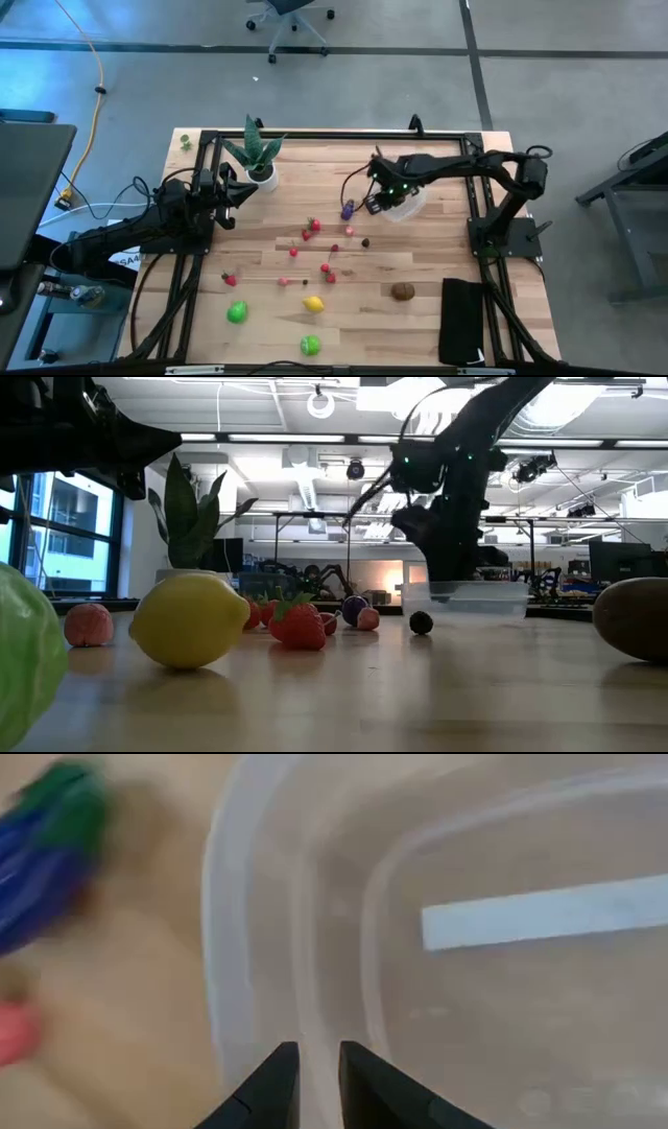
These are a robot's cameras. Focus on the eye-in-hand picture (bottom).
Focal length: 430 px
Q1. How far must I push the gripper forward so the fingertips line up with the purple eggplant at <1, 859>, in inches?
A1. 1.2 in

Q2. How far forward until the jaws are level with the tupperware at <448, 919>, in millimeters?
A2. 28 mm

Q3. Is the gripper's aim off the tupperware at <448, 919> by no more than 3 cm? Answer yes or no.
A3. No

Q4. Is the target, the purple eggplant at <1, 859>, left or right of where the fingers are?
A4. Left

